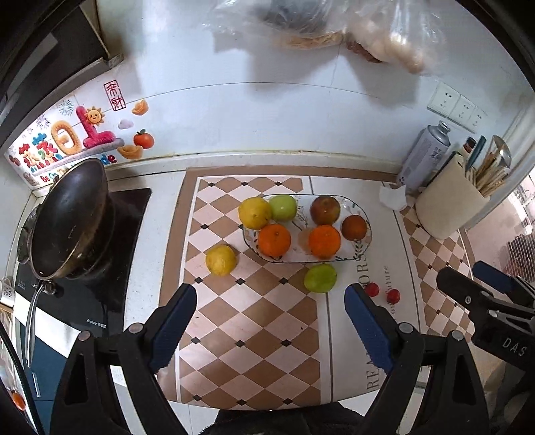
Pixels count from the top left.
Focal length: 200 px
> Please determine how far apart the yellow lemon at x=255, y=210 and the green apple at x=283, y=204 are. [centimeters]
approx 6.4 centimeters
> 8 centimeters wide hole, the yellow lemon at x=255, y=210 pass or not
Yep
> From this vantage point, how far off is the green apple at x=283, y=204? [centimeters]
I'd say 40.1 centimeters.
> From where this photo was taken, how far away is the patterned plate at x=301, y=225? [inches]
About 17.2 inches from the camera.
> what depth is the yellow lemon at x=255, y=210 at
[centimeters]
The depth is 36.9 centimeters.
